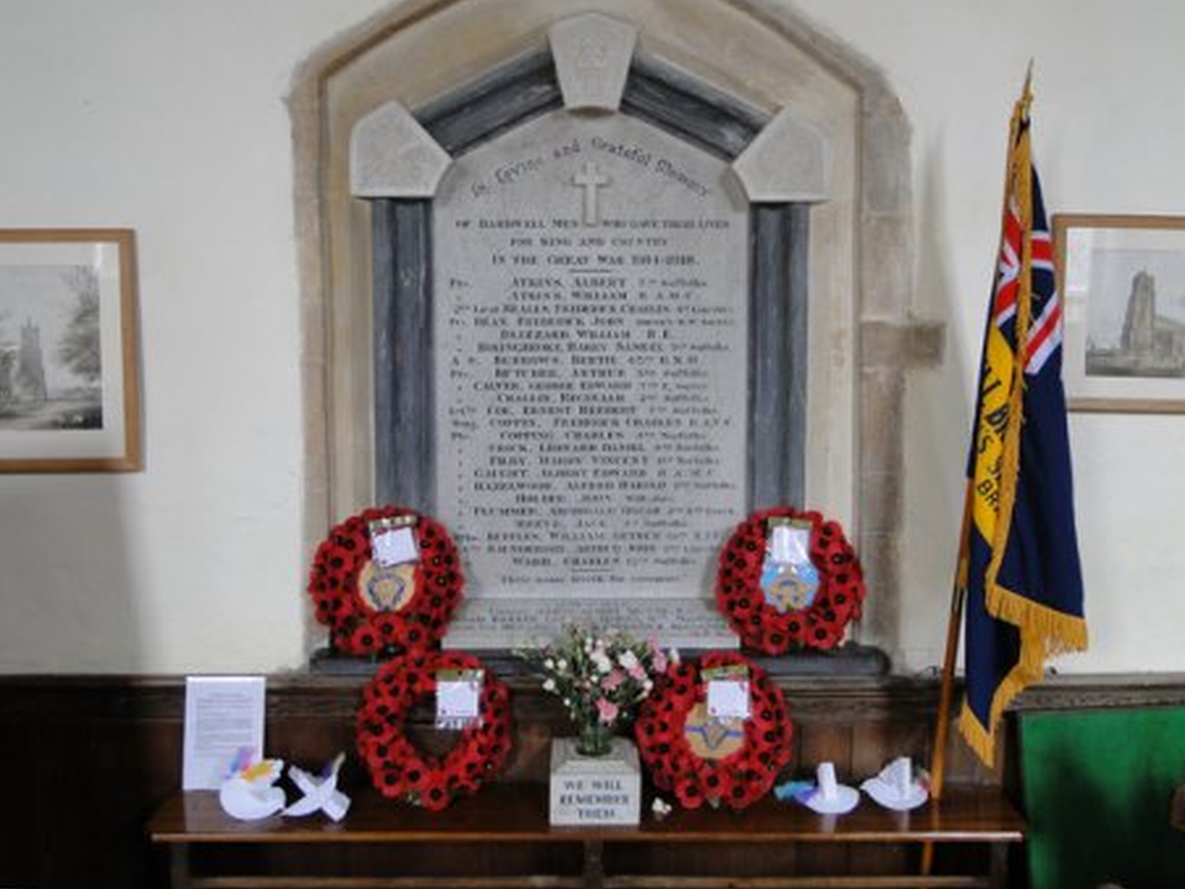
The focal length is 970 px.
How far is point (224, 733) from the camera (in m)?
2.408
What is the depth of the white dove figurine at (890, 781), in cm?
236.3
